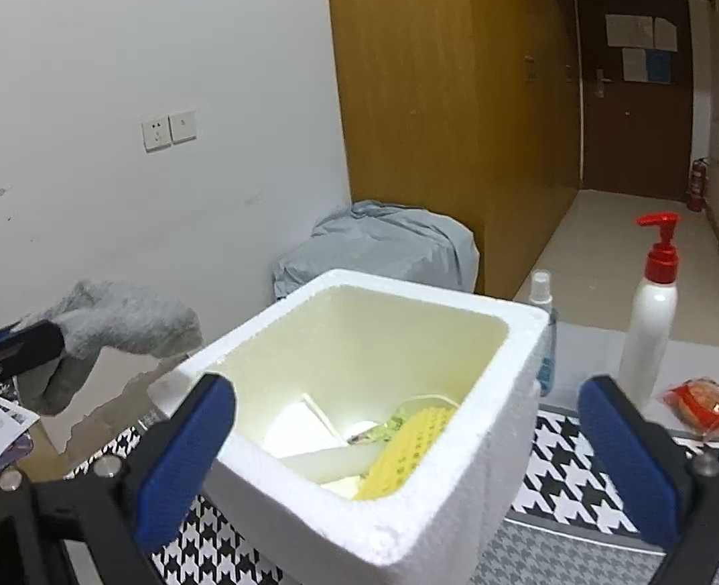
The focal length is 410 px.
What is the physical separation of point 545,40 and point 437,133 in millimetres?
1224

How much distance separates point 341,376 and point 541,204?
2.143 meters

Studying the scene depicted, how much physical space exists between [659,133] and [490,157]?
2583mm

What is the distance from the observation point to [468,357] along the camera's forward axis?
261 millimetres

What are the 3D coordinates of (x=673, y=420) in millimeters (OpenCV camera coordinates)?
(293, 132, 294)

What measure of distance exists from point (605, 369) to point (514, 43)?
158.1 cm

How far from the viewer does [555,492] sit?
276 millimetres

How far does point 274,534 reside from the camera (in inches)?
7.12

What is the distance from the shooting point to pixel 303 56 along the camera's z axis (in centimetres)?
131.7

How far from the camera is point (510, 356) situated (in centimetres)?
19.9

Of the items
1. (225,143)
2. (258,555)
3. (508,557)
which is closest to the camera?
(508,557)

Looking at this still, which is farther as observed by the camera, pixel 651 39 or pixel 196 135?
pixel 651 39

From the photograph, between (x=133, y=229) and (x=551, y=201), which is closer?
(x=133, y=229)

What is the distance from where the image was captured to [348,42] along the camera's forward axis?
1374 mm

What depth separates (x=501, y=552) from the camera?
24.3 centimetres

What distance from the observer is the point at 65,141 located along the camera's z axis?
0.785 meters

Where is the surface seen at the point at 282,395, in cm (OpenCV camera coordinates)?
(-5.5, 7.3, 28.1)
